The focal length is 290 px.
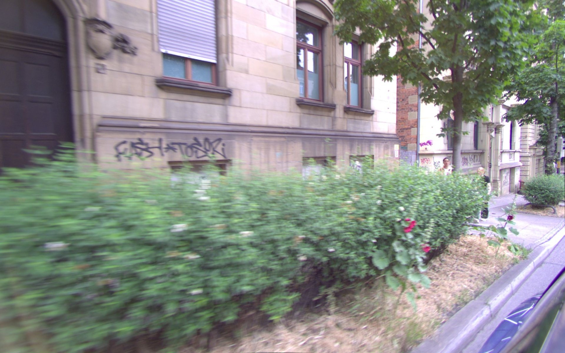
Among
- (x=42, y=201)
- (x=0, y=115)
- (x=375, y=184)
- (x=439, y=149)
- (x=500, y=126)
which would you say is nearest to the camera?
(x=42, y=201)

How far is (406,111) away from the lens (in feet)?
38.9

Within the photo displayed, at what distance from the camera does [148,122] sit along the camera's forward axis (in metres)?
4.38

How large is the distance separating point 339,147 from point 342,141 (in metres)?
0.19

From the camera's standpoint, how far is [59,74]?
398cm

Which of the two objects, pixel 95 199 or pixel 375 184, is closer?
pixel 95 199

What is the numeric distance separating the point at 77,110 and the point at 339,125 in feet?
17.8

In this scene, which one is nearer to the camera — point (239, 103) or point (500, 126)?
point (239, 103)

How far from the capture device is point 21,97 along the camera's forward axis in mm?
3742

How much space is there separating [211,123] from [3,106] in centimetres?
267

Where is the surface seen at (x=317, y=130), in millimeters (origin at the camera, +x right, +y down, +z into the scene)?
(901, -940, 6738)

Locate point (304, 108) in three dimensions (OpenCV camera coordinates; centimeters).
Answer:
(58, -138, 652)

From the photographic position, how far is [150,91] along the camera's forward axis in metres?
4.42

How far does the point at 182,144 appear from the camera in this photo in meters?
4.67

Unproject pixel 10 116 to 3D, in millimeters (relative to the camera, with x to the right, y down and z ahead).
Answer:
(-3381, -683, 3687)

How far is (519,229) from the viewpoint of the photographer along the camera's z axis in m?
7.39

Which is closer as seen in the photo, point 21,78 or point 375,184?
point 375,184

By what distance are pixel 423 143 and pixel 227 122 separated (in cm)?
905

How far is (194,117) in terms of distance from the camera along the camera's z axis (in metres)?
4.86

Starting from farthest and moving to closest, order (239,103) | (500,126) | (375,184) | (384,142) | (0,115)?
1. (500,126)
2. (384,142)
3. (239,103)
4. (0,115)
5. (375,184)

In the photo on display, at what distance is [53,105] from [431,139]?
11473mm

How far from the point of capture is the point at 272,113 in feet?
19.5

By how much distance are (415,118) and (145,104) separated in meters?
10.4
